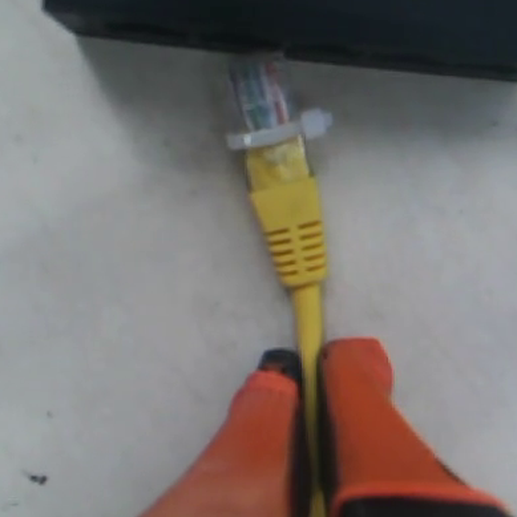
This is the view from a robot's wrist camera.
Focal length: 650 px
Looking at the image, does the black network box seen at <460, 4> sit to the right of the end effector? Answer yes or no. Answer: yes
